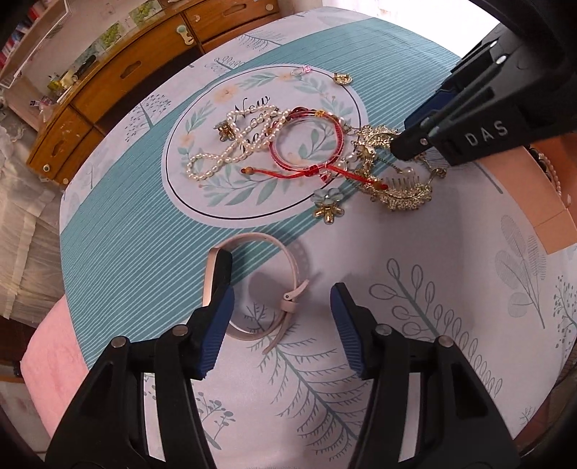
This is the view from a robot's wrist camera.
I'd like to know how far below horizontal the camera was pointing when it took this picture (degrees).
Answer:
71 degrees.
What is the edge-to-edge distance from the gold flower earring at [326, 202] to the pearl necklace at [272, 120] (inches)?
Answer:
1.9 in.
